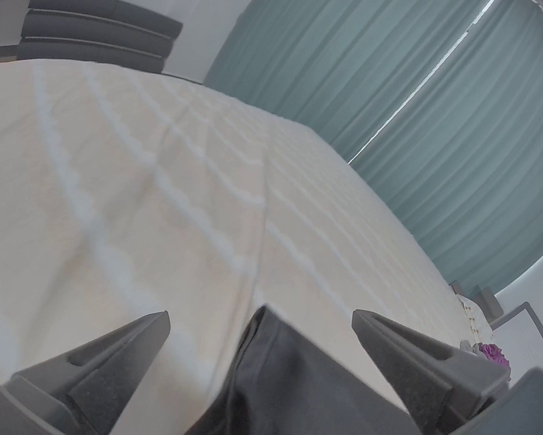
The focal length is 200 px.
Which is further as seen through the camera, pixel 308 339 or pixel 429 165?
pixel 429 165

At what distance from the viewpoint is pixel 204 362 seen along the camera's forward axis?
9.5 centimetres

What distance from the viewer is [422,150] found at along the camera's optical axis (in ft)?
3.748

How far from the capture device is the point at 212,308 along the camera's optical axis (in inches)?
4.73

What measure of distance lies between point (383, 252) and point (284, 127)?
498 mm

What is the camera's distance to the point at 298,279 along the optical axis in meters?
0.190

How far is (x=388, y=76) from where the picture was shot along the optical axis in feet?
3.598

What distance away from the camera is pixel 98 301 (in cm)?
7.9

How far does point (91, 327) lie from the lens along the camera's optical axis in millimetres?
69

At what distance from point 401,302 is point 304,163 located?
37.2 cm

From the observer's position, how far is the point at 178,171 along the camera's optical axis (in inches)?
7.27

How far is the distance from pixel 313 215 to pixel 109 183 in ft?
0.868

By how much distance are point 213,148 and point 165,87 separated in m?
0.198

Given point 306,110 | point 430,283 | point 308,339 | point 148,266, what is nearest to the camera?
point 148,266

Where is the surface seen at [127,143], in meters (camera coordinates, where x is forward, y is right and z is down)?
(0.164, -0.144, -0.075)

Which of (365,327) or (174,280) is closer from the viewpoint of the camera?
(365,327)

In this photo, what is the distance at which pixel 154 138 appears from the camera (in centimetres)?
19.5

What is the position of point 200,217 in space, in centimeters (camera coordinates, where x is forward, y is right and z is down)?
(16.4, -6.0, 0.0)

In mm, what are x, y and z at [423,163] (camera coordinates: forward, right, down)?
(1164, 1049, -370)

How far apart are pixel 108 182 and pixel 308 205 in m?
0.271

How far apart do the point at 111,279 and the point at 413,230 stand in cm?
166.9

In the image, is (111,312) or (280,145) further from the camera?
(280,145)

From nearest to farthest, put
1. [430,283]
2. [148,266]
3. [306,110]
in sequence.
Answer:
[148,266] → [430,283] → [306,110]
